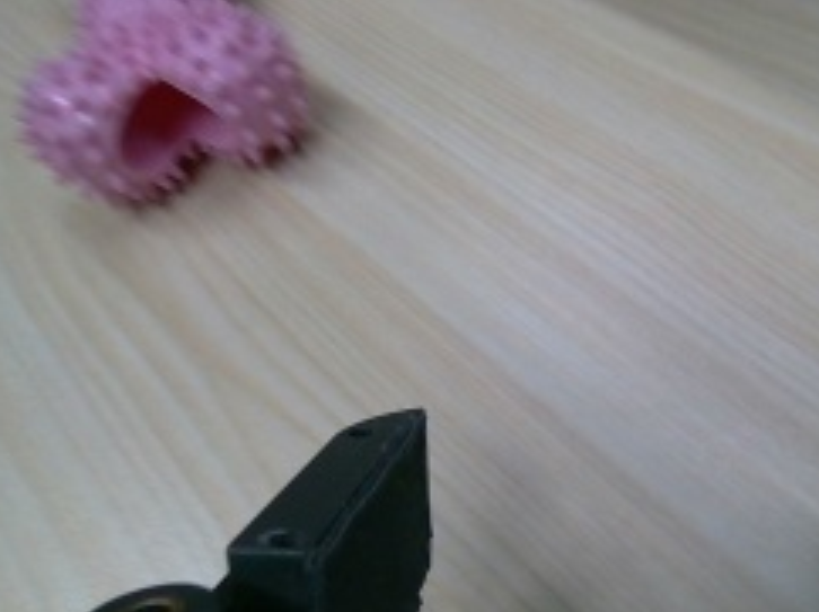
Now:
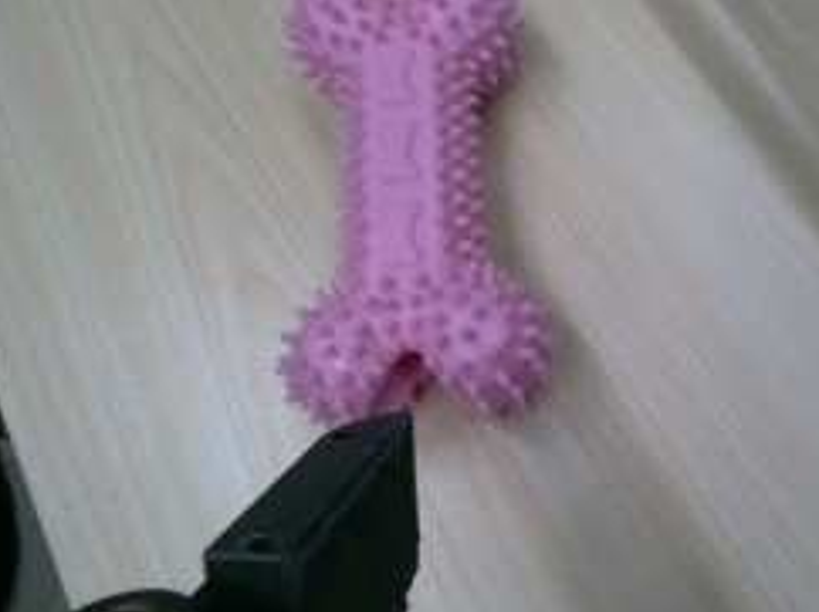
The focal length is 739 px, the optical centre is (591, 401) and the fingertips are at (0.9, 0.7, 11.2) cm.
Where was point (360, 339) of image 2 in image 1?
[91, 67]
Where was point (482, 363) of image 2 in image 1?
[235, 86]
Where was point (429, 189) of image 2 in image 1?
out of view
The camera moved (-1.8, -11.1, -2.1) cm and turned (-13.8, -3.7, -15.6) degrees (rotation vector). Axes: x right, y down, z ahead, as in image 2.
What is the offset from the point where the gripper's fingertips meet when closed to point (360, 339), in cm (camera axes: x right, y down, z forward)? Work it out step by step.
In image 1: (91, 67)
Lens distortion: small
Without the rotation = (91, 67) rotated by (13.8, 3.7, 15.6) degrees = (223, -300)
Parallax in y = -300 − 339 = -639 px
Pixels from centre = -300 − 401 = -701 px
Depth = (focal length × move down − pixels from centre × move ahead) / parallax = (739 × (-11.1) − (-701) × (-2.1)) / (-639) = (-8202.9 − 1472.1) / (-639) = -9675 / (-639) = 15.1 cm
Right of the camera = (x − centre x) × depth / focal length = (360 − 591) × 15.1 / 739 = -4.7 cm
Down from the camera = (y − centre y) × depth / focal length = (339 − 401) × 15.1 / 739 = -1.3 cm
From the fingertips = (right, down, depth) − fingertips = (-4.7, -1.3, 15.1) − (0.9, 0.7, 11.2) = (-5.6, -2.0, 3.9) cm
Would the fingertips close on that exact spot? no
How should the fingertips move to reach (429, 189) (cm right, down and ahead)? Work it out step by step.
In image 1: out of view, so can't triangulate
Depth by eye ≈ 16.2 cm
Right of the camera = (x − centre x) × depth / focal length = (429 − 591) × 16.2 / 739 = -3.6 cm
Down from the camera = (y − centre y) × depth / focal length = (189 − 401) × 16.2 / 739 = -4.6 cm
From the fingertips = (right, down, depth) − fingertips = (-3.6, -4.6, 16.2) − (0.9, 0.7, 11.2) = (-4.5, -5.3, 5.0) cm
Would the fingertips close on that exact spot? no
